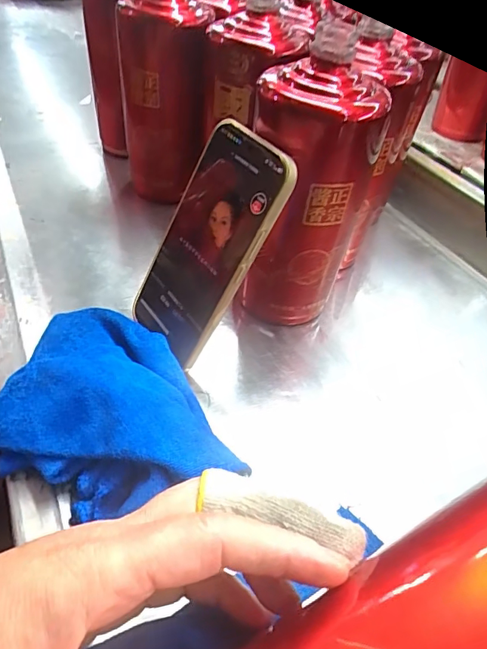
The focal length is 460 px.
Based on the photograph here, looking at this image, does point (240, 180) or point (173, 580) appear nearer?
point (173, 580)

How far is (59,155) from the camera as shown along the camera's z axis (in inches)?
40.44

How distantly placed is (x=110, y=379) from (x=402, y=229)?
1.115 feet

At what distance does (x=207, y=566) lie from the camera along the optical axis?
0.141 metres

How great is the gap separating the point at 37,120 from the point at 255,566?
104.6 centimetres

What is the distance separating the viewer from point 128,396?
0.250 m

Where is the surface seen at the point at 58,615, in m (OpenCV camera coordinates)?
(-0.051, 0.080, 0.128)

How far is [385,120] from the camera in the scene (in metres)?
0.267

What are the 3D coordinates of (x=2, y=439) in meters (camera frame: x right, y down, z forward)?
(-0.133, 0.063, 0.255)

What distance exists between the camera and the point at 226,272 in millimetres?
287

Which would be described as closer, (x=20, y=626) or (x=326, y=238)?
(x=20, y=626)

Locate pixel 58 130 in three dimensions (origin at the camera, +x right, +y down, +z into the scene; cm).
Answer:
(-38.9, -40.8, 97.3)

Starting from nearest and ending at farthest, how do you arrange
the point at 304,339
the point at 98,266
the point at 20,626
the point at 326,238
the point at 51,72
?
1. the point at 20,626
2. the point at 326,238
3. the point at 304,339
4. the point at 98,266
5. the point at 51,72

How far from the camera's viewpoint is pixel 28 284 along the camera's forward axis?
1.241 ft

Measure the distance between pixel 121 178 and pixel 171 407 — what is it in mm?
389

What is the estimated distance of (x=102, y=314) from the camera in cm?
32.4

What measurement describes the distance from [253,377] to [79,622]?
21.2cm

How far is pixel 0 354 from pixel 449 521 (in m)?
0.294

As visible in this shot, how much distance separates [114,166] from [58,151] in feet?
1.865

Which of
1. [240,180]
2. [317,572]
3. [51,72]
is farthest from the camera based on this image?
[51,72]

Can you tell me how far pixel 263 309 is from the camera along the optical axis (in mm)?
356

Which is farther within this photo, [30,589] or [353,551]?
[353,551]

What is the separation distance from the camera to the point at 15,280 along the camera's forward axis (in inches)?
14.81
